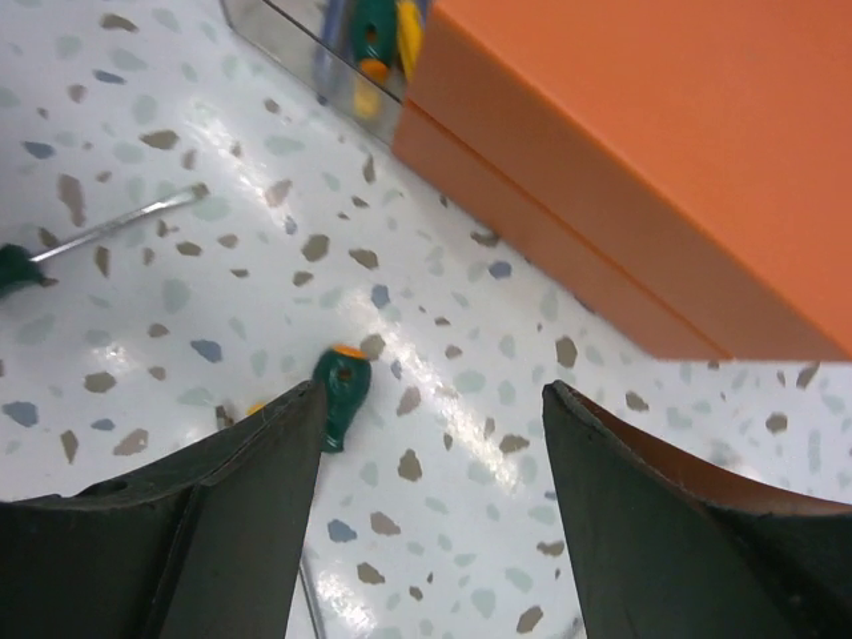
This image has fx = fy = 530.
Input: How far does the hand have to reach forward to get level with the dark green-handled screwdriver at <19, 266>? Use metres.
Output: The axial distance from the jaws to the dark green-handled screwdriver at <19, 266> is 0.118 m.
Input: In this image, how far are the gripper's fingertips from the orange box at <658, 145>? Use metres.
Output: The distance separating the orange box from the fingertips is 0.141 m.
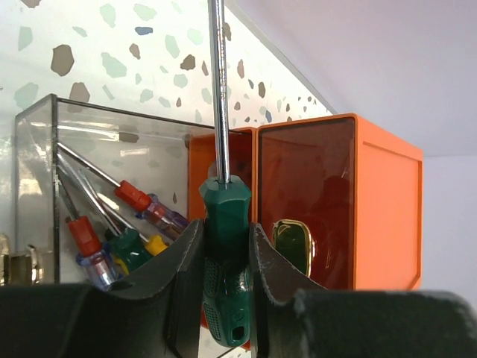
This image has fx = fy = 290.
Input: How far does the hand have to reach forward to get level with the green handle at <127, 245>? Use metres.
Output: The axial distance from the jaws to the green handle at <127, 245> is 0.014 m.
Input: In this image, how far are the gripper's fingertips from the green-handled screwdriver at <226, 195>? Use metres.
Output: The distance separating the green-handled screwdriver at <226, 195> from the fingertips is 0.027 m.
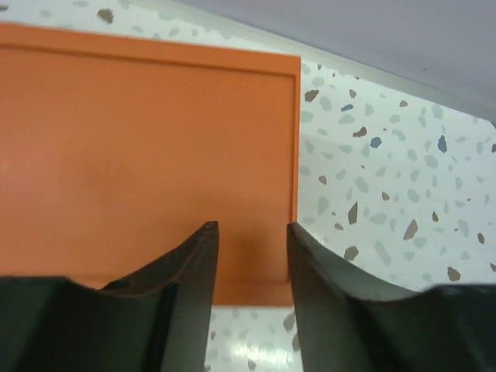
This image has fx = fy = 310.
Input: How far does the hand have to reach forward to get level with the orange box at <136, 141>? Use metres.
Output: The axial distance from the jaws to the orange box is 0.059 m.
